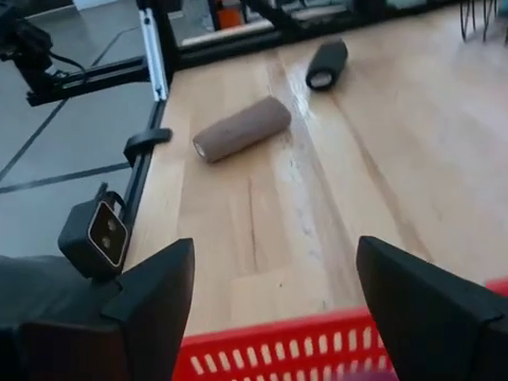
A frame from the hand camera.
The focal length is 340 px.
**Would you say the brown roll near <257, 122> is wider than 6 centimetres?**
No

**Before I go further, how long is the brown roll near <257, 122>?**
~10.8 centimetres

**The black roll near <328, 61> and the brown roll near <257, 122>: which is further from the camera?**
The black roll

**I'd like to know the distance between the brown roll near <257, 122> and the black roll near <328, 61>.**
~14.7 centimetres

